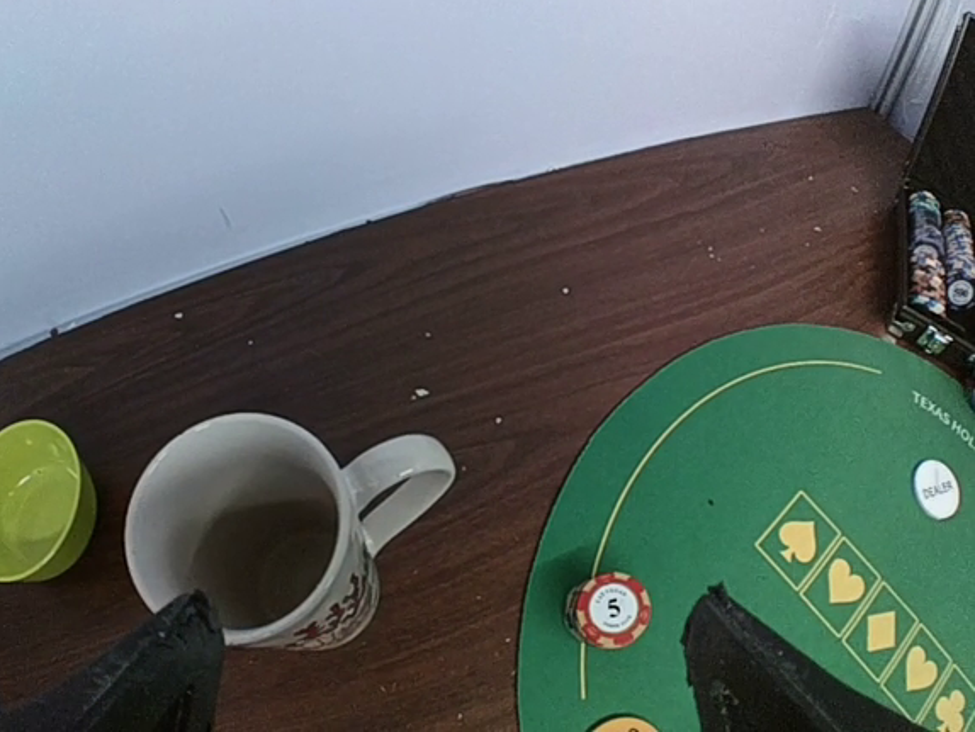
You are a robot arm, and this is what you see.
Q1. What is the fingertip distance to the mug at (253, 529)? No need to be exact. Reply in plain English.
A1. 9 in in a straight line.

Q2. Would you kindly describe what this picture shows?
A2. A gripper's dark fingers reach over a dark wooden surface holding a white mug, a yellow-green cup, a green Texas Hold'em mat with poker chips and a dealer button, and an open case of chips.

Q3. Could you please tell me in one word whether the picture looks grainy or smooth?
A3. Grainy

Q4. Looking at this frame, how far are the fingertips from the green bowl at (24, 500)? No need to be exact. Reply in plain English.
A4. It's 15 in.

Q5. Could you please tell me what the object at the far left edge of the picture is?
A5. It is a yellow-green cup or small bowl.

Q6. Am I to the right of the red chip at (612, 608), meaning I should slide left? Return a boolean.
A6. False

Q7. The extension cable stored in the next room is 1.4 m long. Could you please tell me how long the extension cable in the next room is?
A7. 1.4 m long

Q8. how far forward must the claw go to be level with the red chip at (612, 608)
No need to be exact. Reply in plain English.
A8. Roughly 5 in ahead of the tips.

